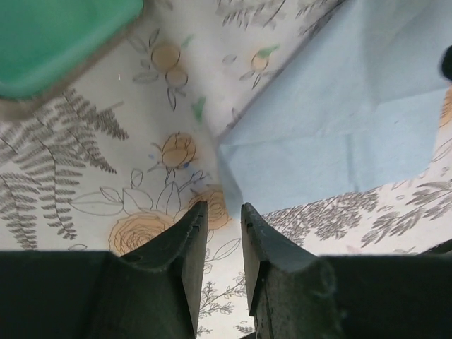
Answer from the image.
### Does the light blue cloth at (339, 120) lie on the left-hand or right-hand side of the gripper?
right

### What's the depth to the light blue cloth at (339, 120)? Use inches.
6

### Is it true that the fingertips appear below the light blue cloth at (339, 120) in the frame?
yes

